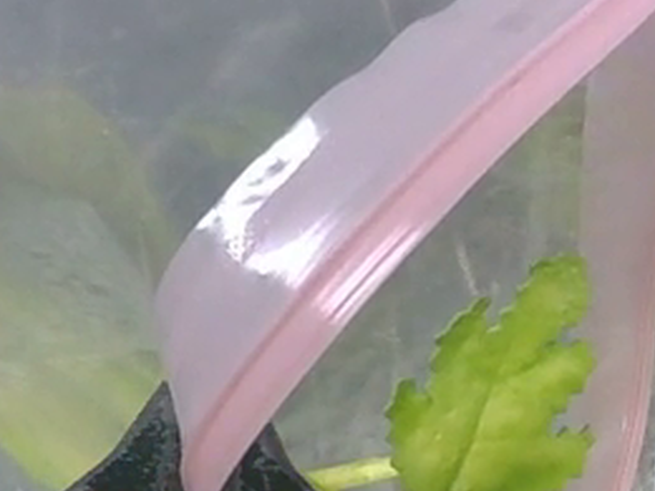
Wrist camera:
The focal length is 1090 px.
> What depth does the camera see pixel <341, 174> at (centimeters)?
11.1 centimeters.
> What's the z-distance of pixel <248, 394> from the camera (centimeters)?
10.7 centimeters.
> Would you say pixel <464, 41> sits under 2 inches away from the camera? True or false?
False.
